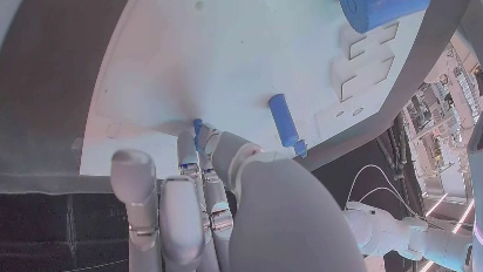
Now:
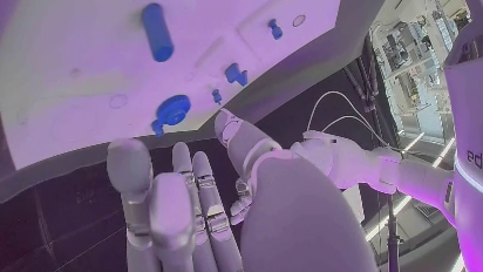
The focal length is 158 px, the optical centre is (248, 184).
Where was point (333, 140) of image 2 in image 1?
[372, 211]
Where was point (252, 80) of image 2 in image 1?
[308, 149]
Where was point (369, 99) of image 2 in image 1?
[399, 167]
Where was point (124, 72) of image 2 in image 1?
[227, 129]
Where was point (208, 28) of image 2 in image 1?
[298, 112]
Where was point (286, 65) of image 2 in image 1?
[335, 139]
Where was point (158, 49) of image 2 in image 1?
[289, 137]
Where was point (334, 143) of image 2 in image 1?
[373, 215]
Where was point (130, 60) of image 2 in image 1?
[237, 122]
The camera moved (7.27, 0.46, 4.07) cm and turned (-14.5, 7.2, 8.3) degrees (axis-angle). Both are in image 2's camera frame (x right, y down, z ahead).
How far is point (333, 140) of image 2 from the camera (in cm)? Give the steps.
Match in image 1: (372, 211)
Lens distortion: too large to triangulate
Estimated depth ≈ 33.8 cm
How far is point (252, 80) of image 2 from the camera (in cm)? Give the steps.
Match in image 1: (308, 149)
Lens distortion: too large to triangulate
Estimated depth ≈ 32.3 cm
